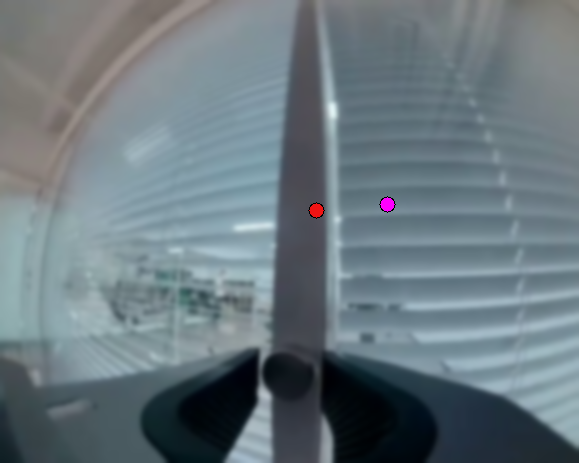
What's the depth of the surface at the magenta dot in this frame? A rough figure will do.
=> 0.14 meters
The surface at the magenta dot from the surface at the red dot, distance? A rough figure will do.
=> 0.06 meters
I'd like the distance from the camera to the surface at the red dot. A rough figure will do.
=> 0.12 meters
